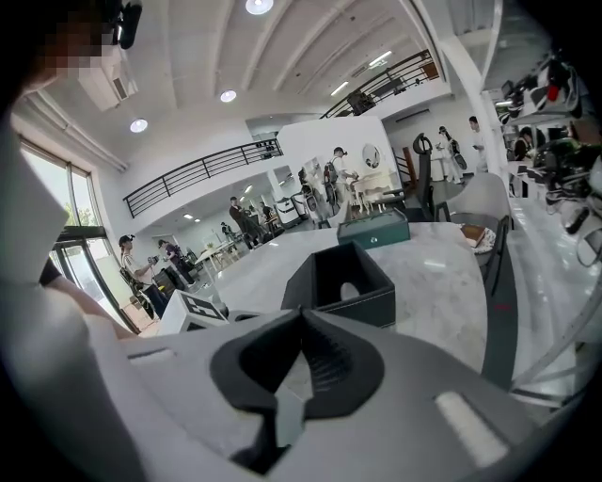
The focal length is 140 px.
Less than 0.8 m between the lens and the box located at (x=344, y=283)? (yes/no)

yes

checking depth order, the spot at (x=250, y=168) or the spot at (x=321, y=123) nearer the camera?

the spot at (x=321, y=123)

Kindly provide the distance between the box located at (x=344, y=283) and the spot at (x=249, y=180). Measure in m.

5.88 m

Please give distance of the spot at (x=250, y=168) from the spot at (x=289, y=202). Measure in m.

2.07 m

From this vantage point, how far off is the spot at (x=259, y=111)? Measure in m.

5.01 m

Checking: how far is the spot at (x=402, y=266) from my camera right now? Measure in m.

0.32 m

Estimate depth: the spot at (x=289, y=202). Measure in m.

5.14 m

